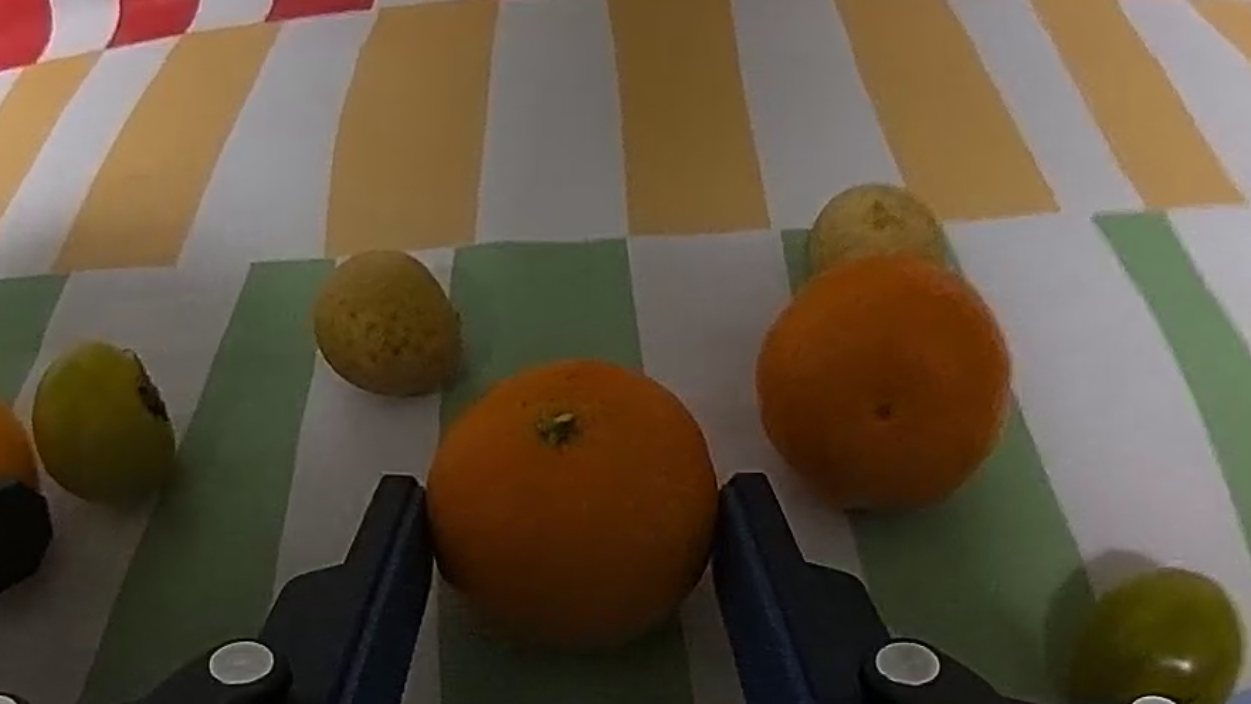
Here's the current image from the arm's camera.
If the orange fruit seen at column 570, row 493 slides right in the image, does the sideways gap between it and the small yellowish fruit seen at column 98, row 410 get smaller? no
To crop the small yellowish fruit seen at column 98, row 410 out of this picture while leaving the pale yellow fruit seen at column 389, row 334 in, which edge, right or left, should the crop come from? left
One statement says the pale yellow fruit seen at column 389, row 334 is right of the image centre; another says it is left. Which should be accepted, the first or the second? the second
